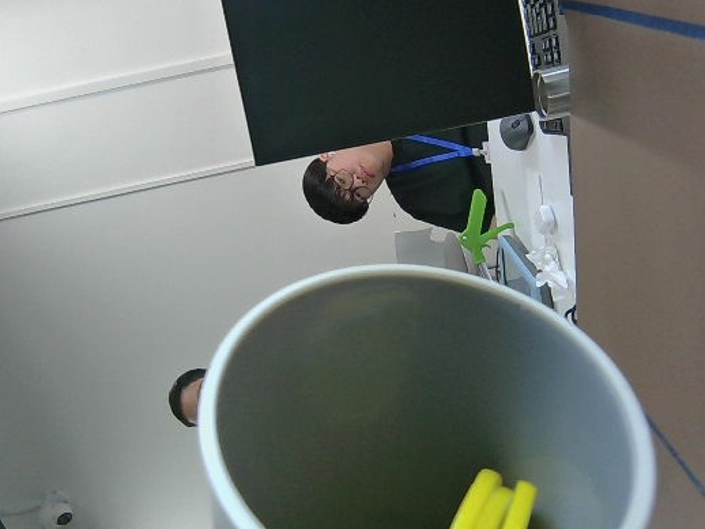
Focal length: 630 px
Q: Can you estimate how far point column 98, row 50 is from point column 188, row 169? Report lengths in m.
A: About 0.575 meters apart.
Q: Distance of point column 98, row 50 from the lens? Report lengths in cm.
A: About 244.2 centimeters.
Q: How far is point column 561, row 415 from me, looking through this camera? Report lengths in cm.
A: Depth: 14.5 centimeters.
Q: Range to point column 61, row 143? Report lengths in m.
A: Close to 2.567 meters.
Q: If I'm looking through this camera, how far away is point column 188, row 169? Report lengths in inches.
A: Estimated at 104.2 inches.
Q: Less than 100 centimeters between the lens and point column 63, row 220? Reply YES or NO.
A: NO
